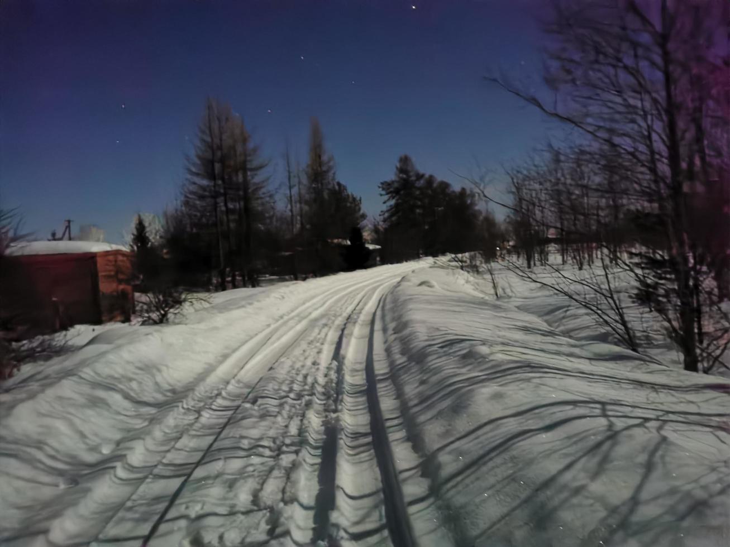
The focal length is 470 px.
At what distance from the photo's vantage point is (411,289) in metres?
19.8

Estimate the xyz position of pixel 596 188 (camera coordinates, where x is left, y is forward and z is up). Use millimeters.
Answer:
(-3378, 6848, 1236)

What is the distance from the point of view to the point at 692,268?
20.5 ft

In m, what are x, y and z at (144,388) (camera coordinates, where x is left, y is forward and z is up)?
(3.19, 6.77, -1.66)

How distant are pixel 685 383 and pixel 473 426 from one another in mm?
3040

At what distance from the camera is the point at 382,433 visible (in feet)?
15.9

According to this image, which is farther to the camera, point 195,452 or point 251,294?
point 251,294

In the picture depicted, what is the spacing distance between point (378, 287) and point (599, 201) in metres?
18.6

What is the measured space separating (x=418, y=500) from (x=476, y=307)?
36.8 ft

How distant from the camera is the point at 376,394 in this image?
6.19 m

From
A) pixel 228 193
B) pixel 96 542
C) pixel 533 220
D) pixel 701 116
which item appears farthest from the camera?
pixel 228 193

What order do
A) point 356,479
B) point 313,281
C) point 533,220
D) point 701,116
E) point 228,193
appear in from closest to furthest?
point 356,479, point 701,116, point 533,220, point 313,281, point 228,193

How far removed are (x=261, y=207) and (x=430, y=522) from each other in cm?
3657

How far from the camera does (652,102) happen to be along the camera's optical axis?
20.2 feet

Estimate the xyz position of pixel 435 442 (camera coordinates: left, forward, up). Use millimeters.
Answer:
(-648, 4316, -1561)

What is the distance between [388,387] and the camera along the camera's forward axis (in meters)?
6.50

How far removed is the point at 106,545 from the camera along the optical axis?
308 cm

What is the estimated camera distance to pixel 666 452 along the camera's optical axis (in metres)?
3.29

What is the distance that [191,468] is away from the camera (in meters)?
4.16

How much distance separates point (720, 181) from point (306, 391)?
579 cm

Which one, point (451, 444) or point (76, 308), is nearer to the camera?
point (451, 444)

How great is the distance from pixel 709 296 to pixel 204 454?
21.5 feet

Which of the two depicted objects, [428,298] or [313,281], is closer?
[428,298]
